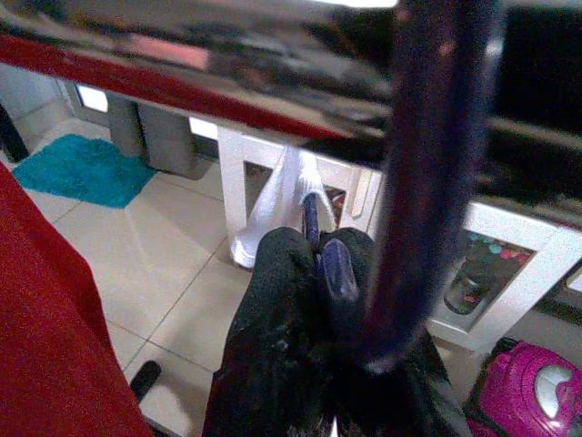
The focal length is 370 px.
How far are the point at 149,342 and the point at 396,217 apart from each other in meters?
0.958

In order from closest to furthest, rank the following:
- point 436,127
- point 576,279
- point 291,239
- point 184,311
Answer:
point 436,127 < point 291,239 < point 576,279 < point 184,311

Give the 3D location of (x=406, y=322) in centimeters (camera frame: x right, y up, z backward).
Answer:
(2.1, -1.9, -6.5)

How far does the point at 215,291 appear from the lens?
997 millimetres

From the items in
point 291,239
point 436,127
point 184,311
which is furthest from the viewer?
point 184,311

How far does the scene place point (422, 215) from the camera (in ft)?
0.189

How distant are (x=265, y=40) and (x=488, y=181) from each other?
4.4 cm

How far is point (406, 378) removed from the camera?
0.205ft

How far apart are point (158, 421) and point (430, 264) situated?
888mm

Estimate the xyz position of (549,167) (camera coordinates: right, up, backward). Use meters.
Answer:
(0.040, 0.008, -0.057)

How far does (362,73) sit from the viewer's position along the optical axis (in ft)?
0.199

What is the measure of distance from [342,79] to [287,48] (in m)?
0.011

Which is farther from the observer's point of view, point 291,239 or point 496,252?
point 496,252

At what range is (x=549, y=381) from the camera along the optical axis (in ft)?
2.276

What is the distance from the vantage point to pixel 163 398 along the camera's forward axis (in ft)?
2.655

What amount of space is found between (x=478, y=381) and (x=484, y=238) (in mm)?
356

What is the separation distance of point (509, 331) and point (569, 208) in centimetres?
95.6

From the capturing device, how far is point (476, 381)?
2.658ft

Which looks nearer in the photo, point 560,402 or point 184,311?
point 560,402

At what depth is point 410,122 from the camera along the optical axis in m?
0.055

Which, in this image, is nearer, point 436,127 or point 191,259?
point 436,127

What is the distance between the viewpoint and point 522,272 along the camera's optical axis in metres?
0.637

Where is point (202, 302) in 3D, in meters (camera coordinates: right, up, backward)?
(-0.229, -0.226, -0.971)
